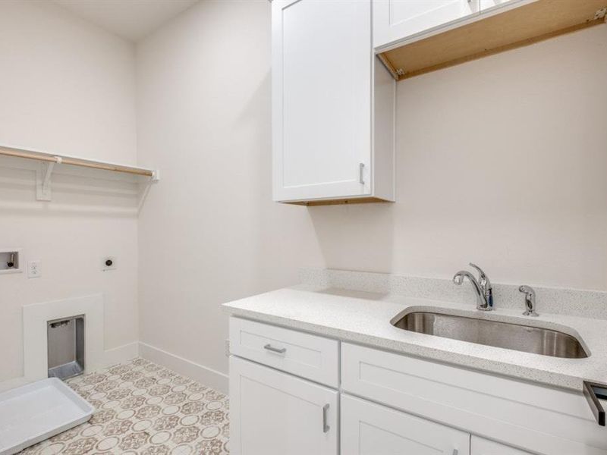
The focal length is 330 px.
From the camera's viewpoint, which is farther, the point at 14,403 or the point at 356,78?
the point at 14,403

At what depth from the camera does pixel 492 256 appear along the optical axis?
141cm

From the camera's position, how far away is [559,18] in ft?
3.91

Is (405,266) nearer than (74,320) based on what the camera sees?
Yes

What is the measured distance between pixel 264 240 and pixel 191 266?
752mm

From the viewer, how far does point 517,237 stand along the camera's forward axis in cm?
136

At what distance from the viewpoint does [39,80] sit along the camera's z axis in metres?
2.30

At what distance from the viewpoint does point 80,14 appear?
8.18 ft

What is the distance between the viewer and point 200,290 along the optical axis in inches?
95.2

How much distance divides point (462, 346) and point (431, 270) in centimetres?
64

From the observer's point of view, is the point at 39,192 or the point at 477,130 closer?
the point at 477,130

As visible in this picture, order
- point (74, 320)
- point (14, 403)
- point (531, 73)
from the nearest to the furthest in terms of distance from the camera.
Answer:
point (531, 73) → point (14, 403) → point (74, 320)

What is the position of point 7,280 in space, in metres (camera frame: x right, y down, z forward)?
(-1.99, 0.35, 2.14)

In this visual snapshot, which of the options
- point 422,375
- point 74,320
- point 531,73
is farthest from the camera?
point 74,320

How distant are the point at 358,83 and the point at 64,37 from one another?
2473 mm

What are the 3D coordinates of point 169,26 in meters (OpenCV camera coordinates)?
(-1.09, -1.64, 2.63)

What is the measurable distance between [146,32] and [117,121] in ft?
2.61

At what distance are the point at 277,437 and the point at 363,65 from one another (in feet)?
4.99

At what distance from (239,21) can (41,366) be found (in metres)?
2.78

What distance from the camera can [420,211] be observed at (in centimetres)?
158

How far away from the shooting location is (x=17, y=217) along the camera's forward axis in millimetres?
2180

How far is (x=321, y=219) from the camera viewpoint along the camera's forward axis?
1.87 meters

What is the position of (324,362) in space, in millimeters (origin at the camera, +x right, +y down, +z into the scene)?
(72, 473, 1154)
